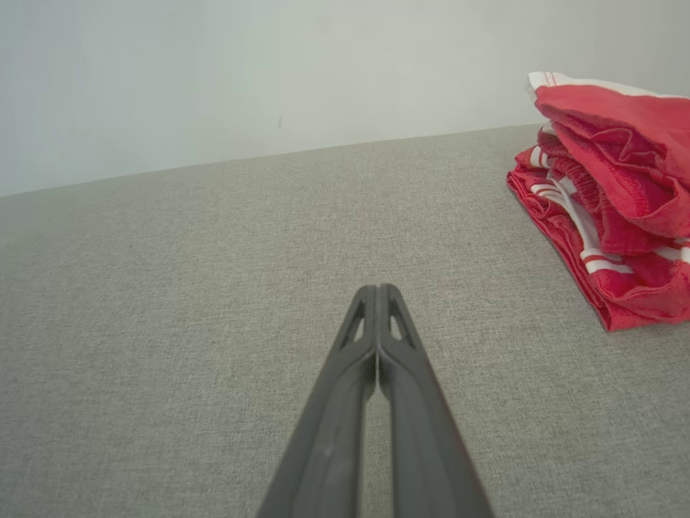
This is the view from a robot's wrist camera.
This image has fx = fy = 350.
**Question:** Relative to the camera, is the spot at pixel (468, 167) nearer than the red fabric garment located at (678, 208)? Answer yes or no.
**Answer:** No

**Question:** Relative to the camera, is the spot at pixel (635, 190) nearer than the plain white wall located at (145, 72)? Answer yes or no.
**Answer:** Yes

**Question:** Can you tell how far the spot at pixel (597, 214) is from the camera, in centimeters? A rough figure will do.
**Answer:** 19 centimeters

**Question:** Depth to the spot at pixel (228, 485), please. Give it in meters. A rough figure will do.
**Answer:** 0.15 meters

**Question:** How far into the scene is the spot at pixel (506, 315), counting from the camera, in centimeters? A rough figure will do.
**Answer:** 19 centimeters

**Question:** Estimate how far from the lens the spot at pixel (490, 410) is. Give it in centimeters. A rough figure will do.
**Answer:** 15 centimeters

